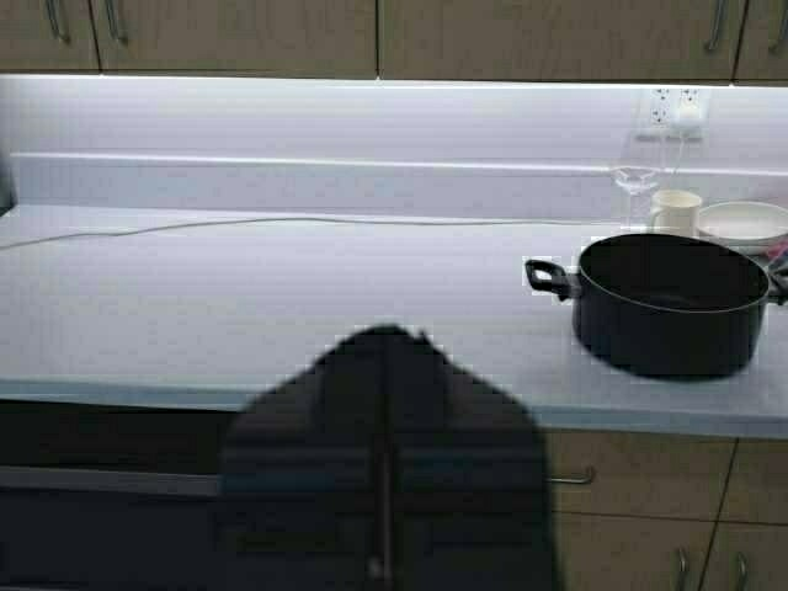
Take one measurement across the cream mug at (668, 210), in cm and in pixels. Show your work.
Actual size ≈ 6.8 cm
Endpoints: (652, 208), (697, 216)
Apparent size = √((697 - 652)² + (216 - 208)²) = 46 px
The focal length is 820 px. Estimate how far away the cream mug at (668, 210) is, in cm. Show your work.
Depth = focal length × actual size / apparent size = 820 × 6.8 / 46 = 121.2 cm
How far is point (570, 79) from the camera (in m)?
1.00
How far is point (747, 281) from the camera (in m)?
1.04
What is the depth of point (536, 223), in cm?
141.2
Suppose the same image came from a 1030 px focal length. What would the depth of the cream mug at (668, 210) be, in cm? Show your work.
Depth = focal length × actual size / apparent size = 1030 × 6.8 / 46 = 152.3 cm
